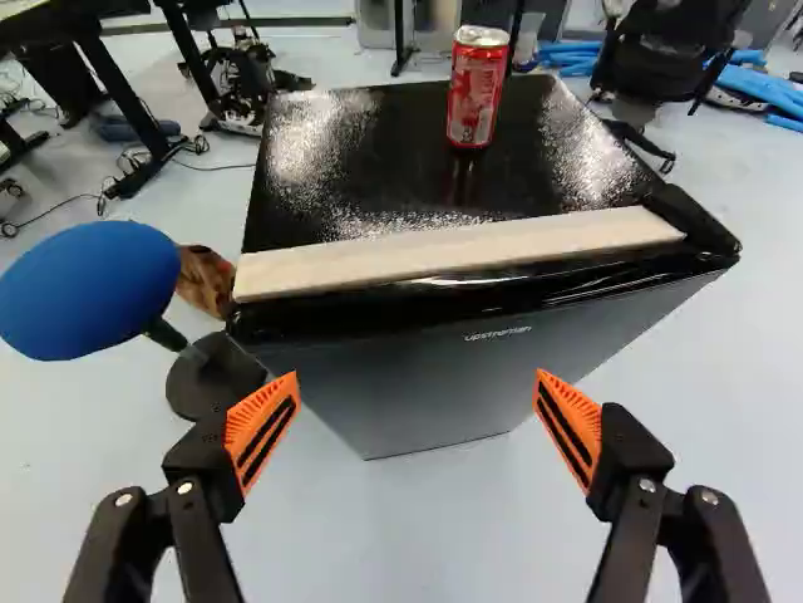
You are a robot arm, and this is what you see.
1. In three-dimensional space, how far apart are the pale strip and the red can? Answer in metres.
approximately 0.188m
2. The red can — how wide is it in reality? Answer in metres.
approximately 0.056m
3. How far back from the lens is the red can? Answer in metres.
approximately 0.317m
